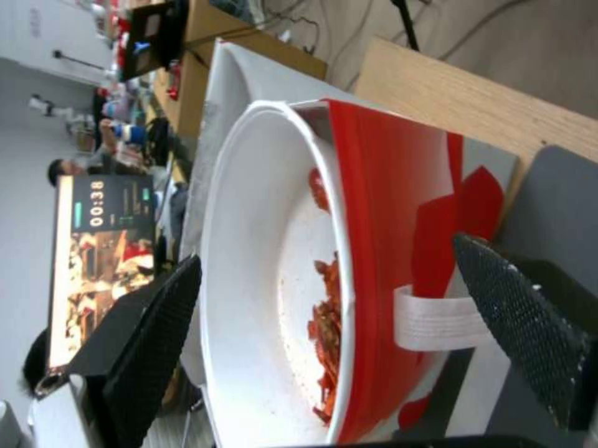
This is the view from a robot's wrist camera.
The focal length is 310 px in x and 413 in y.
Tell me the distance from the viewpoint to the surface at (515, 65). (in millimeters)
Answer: Approximately 1012 mm.
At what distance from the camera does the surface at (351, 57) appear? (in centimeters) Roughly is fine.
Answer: That's 167 cm.
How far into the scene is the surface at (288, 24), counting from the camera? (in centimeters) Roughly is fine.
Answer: Roughly 205 cm from the viewpoint.
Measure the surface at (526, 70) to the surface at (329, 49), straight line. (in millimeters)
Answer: Looks like 1067 mm.
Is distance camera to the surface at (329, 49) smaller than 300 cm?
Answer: Yes
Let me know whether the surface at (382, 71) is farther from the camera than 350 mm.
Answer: Yes
